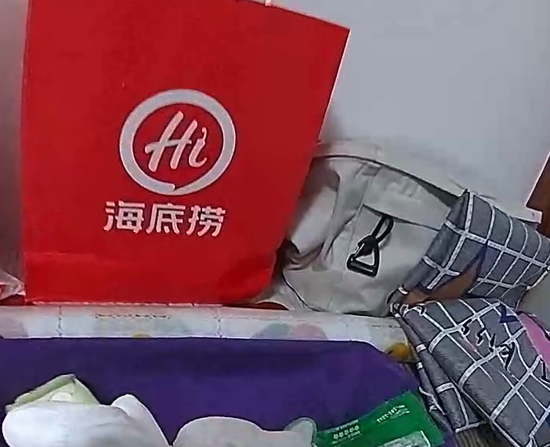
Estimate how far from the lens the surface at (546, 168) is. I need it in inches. roughly 27.1 inches
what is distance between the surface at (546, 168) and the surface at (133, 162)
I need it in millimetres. roughly 640 millimetres
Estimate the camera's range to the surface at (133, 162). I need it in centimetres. roughly 34.3 centimetres
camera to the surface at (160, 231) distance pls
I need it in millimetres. roughly 381 millimetres
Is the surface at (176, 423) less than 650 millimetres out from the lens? yes
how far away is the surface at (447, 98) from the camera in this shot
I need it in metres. roughly 0.563 metres
